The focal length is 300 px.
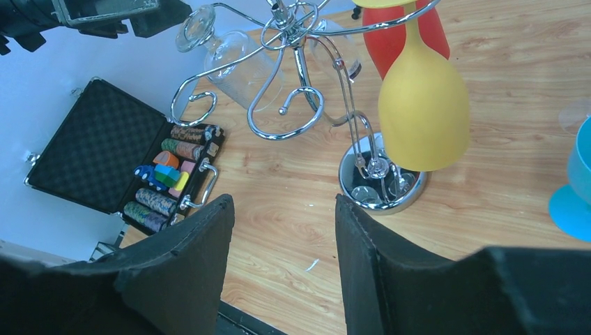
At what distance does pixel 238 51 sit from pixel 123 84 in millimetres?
671

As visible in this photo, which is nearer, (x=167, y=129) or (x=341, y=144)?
(x=341, y=144)

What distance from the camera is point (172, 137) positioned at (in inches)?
31.80

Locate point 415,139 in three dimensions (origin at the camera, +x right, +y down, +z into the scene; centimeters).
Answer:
(10.5, -2.3, 25.6)

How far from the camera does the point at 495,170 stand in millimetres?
421

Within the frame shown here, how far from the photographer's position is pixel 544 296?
31mm

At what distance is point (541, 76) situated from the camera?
444 mm

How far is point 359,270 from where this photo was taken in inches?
3.40

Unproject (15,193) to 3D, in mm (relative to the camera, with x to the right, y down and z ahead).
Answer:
(-628, 63, 672)

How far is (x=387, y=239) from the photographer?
8.8cm

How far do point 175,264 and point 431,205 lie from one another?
43.6cm

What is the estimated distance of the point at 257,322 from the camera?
19.83 inches

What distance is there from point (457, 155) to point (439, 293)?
0.258 meters

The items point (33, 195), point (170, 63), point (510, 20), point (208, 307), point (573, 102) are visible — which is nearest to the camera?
point (208, 307)

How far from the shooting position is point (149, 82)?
88.6 centimetres

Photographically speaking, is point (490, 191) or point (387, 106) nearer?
point (387, 106)

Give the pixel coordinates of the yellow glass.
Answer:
(421, 111)

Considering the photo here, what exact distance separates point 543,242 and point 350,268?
392 mm
